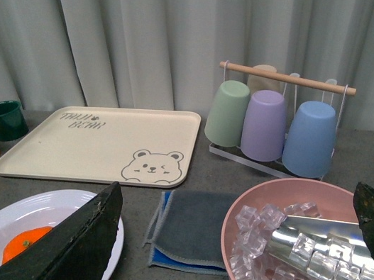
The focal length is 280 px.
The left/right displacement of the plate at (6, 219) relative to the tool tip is 30.3 cm to the left.
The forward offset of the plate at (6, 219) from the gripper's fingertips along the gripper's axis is 20.7 cm.
